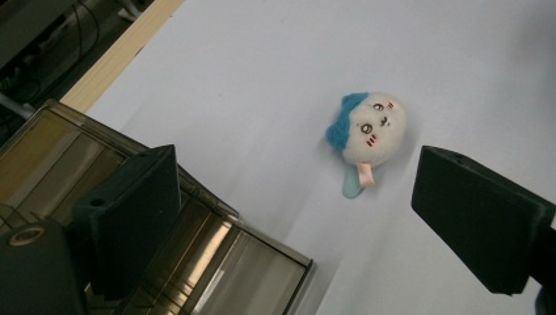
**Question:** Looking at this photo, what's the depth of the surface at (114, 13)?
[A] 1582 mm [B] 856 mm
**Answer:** [A] 1582 mm

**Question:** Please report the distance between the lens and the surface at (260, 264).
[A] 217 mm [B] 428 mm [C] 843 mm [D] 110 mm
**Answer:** [A] 217 mm

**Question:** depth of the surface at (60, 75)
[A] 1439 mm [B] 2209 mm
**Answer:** [A] 1439 mm

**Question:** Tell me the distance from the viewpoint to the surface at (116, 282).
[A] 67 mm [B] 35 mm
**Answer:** [A] 67 mm

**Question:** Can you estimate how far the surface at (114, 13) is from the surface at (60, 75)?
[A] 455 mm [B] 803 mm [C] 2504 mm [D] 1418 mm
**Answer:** [A] 455 mm

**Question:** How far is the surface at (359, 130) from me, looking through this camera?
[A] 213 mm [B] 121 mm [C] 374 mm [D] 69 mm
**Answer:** [A] 213 mm

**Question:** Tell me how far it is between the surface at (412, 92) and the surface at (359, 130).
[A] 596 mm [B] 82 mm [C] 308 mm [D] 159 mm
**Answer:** [B] 82 mm

